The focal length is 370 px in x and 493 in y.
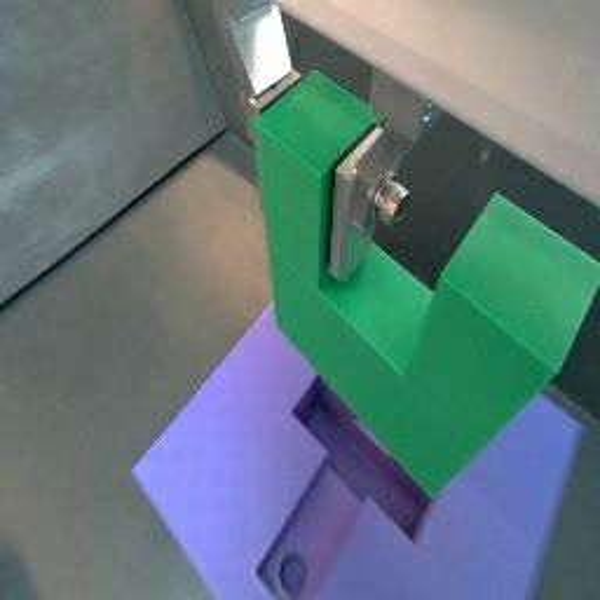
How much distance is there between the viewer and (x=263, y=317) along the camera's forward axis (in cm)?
30.9

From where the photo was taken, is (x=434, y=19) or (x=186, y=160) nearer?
(x=434, y=19)

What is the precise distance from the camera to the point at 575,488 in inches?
11.67

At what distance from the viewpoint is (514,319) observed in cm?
9.1

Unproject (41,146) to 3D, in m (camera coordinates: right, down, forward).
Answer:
(-0.278, -0.127, 0.399)

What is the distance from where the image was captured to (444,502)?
0.790 feet

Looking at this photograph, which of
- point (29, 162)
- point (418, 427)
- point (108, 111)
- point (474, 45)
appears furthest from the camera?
point (108, 111)

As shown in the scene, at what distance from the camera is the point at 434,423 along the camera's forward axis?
0.441 feet

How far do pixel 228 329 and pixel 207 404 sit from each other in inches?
3.94

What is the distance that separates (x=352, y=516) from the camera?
0.845 feet

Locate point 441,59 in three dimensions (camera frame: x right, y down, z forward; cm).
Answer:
(2.8, -3.4, 6.9)

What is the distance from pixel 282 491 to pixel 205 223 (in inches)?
10.56

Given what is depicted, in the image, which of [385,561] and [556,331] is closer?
[556,331]

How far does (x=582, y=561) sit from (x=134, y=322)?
0.412m

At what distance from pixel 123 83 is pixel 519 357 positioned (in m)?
0.491

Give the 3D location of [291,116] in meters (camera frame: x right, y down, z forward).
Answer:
(-0.001, -0.048, 0.127)

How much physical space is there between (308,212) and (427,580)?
7.63 inches

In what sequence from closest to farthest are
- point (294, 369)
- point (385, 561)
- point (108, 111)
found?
point (385, 561) < point (294, 369) < point (108, 111)

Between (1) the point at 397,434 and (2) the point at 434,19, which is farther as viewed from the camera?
(1) the point at 397,434

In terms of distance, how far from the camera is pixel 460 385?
0.369 ft

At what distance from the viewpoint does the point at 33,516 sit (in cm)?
28.9

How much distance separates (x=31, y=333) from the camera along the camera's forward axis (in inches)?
14.43

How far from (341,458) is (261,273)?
176mm
